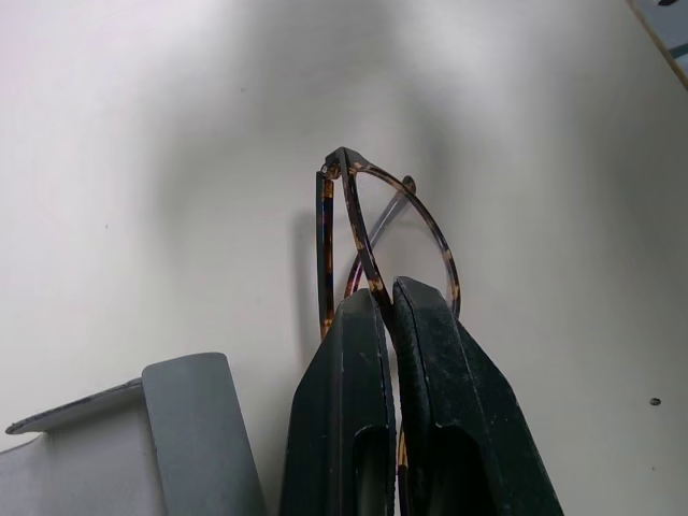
the point at (445, 373) distance from viewpoint - 67 millimetres
closest between the point at (285, 94) and the point at (198, 318) - The point at (198, 318)
the point at (146, 128) depth from viewpoint - 178 millimetres
depth to the point at (217, 105) - 177 millimetres
sensor-to-point at (445, 176) distance - 156 millimetres
the point at (461, 119) depth value - 164 millimetres
